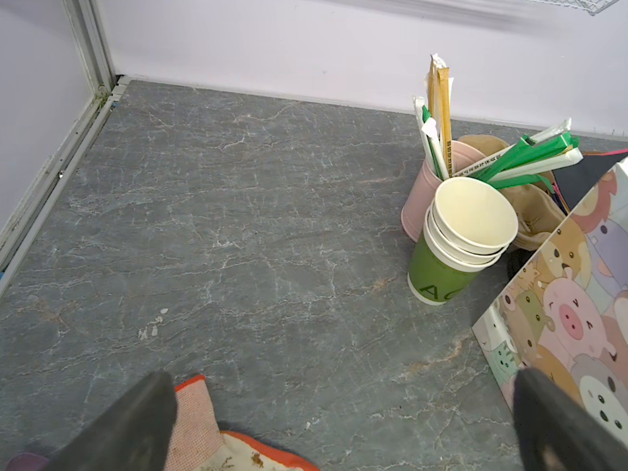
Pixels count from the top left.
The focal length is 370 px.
claw tip to the orange glove at pixel (238,464) distance = 28.4cm
